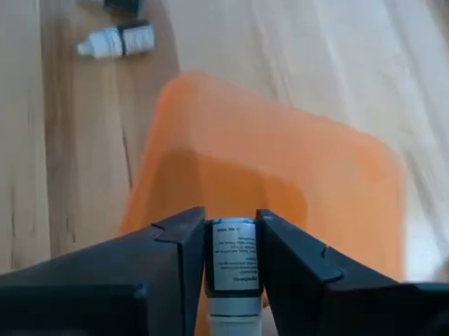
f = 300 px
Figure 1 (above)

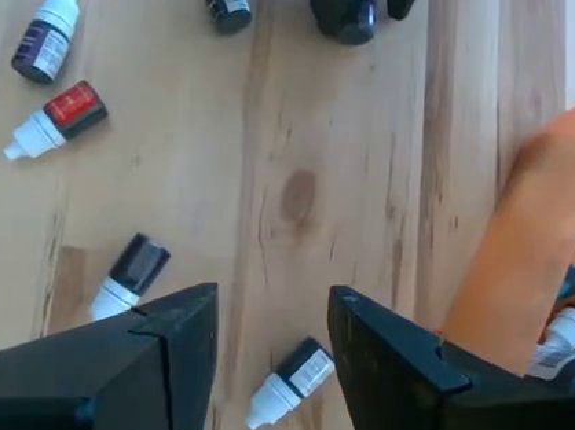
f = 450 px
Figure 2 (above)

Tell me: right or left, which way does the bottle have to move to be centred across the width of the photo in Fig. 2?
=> Right
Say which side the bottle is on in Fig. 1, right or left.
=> Left
